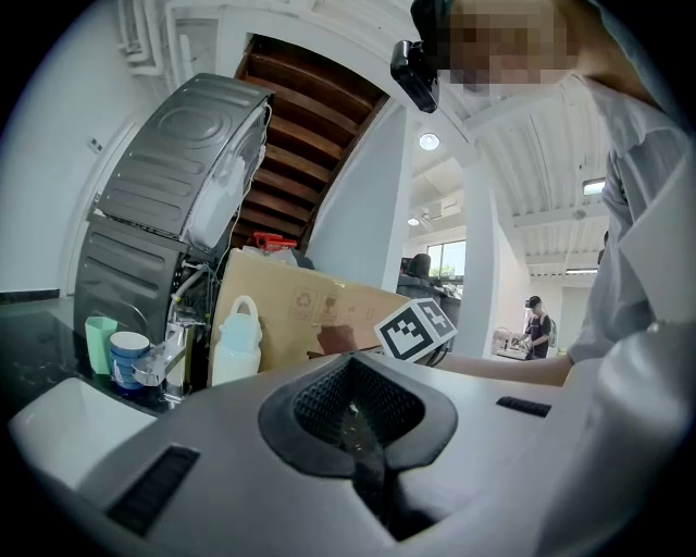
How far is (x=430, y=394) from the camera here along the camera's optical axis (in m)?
0.056

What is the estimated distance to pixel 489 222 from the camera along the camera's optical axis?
3.653ft

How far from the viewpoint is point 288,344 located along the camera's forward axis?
0.332 m

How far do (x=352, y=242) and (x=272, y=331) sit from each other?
94.7cm

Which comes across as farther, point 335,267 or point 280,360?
point 335,267

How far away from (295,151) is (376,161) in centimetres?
94.5

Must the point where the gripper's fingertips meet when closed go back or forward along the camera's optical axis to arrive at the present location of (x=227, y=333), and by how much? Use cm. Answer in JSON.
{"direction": "forward", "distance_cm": 11.6}

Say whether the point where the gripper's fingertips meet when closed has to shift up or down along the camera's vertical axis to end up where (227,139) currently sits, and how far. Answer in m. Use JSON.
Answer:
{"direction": "up", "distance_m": 0.562}

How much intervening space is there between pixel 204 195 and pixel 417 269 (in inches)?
49.40

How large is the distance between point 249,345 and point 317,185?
6.741 ft

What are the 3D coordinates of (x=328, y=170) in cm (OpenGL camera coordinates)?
(-23.7, 122.8, -173.6)

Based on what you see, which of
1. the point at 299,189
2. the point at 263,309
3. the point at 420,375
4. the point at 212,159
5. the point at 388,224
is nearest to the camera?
the point at 420,375

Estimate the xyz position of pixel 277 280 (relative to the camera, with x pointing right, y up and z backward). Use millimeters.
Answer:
(-142, -12, -310)

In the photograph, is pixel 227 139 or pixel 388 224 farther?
pixel 388 224

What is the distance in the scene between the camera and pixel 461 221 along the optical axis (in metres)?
2.370

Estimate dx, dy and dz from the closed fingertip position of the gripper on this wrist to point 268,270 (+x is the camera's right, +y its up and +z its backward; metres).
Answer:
(-0.166, 0.061, -0.190)

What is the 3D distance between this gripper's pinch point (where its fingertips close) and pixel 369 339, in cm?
35.6

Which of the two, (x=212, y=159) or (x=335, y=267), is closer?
(x=212, y=159)

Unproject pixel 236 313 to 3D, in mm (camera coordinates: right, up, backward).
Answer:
(-192, -68, -244)

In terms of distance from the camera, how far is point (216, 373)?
0.211 meters

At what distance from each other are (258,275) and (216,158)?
1.769ft

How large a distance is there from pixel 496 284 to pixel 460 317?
38.2 centimetres

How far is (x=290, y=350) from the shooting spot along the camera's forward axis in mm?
335

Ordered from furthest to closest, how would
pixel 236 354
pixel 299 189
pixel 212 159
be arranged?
pixel 299 189, pixel 212 159, pixel 236 354

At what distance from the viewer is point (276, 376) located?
7.1 centimetres

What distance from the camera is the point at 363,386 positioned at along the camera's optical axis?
8.6 cm

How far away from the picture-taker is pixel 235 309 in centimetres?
26.1
